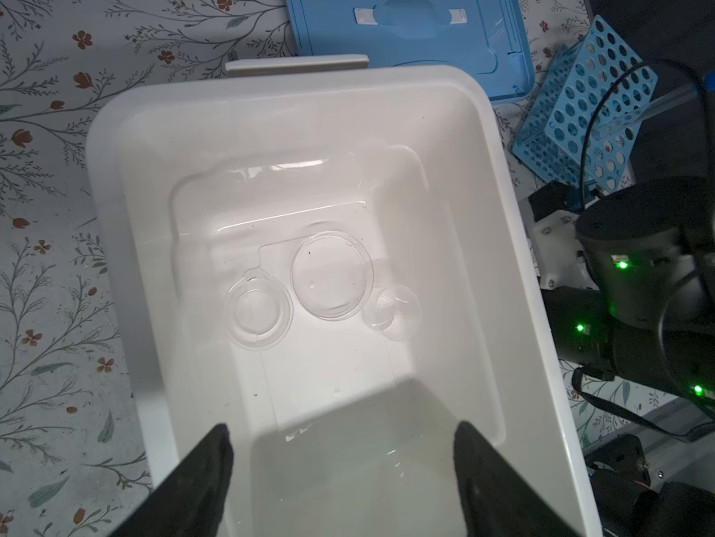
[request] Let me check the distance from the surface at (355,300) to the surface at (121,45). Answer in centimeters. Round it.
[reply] 35 cm
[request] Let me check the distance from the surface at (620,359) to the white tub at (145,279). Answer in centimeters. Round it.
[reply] 29 cm
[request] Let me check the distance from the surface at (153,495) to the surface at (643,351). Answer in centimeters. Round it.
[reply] 26 cm
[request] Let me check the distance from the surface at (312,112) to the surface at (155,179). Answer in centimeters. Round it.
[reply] 10 cm
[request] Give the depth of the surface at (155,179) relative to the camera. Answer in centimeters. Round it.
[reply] 17 cm
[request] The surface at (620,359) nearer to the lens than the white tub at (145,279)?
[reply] No
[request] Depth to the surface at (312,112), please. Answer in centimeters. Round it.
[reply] 18 cm
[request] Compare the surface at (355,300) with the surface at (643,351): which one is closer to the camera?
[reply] The surface at (643,351)
